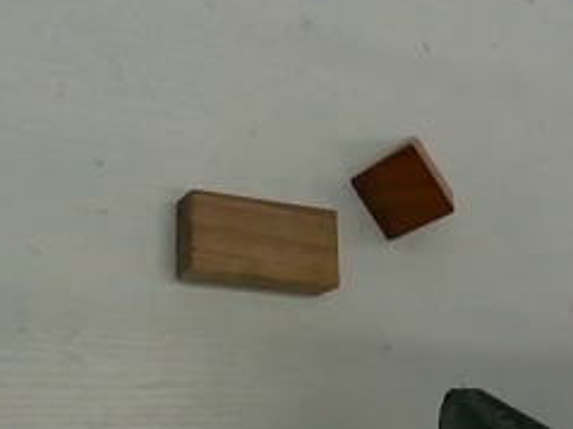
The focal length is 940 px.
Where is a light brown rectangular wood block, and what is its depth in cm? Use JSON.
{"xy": [240, 243], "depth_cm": 33.2}
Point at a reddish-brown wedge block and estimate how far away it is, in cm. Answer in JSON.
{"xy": [406, 195], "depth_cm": 36.1}
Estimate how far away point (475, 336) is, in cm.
39.3
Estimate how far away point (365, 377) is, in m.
0.360
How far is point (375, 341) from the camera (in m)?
0.366
